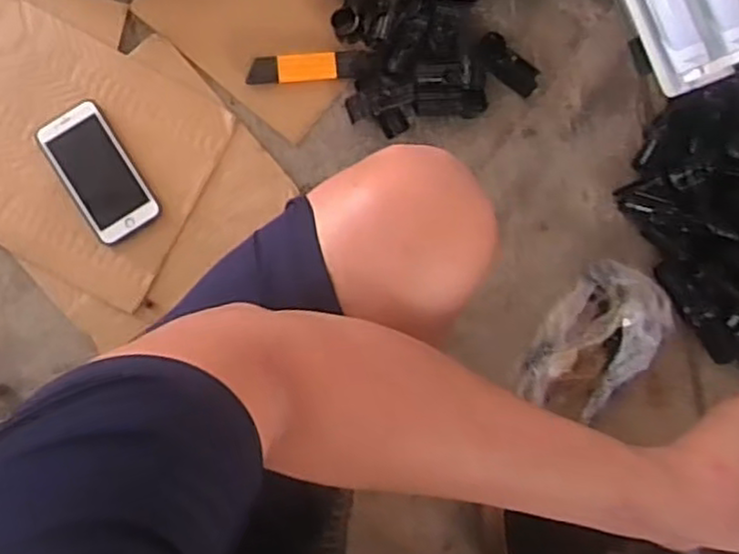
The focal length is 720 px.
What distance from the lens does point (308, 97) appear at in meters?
0.834

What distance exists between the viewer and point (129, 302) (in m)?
0.817

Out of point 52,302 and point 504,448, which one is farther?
point 52,302

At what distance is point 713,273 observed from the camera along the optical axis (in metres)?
0.888

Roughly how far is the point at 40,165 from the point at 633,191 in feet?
2.269

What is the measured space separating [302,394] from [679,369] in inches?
27.30

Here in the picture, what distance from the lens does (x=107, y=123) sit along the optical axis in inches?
31.28

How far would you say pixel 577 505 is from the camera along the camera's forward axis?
429 mm

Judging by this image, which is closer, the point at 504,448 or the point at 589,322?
the point at 504,448

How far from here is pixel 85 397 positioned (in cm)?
26.2

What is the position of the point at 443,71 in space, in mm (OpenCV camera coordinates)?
(84, -238, 831)

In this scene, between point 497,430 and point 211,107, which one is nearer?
point 497,430

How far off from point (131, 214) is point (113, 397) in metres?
0.578

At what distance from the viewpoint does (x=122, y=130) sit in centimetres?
79.9

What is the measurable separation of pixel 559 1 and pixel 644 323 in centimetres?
39.6

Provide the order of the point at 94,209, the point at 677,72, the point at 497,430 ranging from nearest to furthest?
the point at 497,430
the point at 677,72
the point at 94,209

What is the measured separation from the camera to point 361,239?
41.8 cm

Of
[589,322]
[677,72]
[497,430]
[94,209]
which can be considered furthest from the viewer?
[589,322]

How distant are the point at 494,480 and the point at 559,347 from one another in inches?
19.51

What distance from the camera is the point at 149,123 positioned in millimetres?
803

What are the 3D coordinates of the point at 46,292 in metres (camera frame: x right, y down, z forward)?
(-0.371, 0.018, 0.802)

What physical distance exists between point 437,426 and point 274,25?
0.573m

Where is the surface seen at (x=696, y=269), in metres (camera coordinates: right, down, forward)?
(0.376, -0.012, 0.884)
